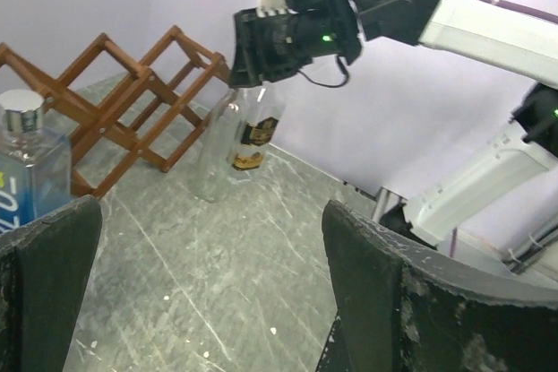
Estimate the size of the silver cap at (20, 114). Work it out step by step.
Physical span ≈ 3.6 cm
Edge pixels: (20, 90), (20, 133)
Span in pixels = 133 - 90 = 43 px
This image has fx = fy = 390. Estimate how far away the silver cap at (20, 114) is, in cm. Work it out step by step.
Distance = focal length · physical span / span in pixels = 390 · 3.6 / 43 = 32.7 cm
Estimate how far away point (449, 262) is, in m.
0.089
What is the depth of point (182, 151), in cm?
75.2
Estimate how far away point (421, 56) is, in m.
0.742
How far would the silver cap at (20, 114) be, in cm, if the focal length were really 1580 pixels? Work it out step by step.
Distance = focal length · physical span / span in pixels = 1580 · 3.6 / 43 = 132.3 cm
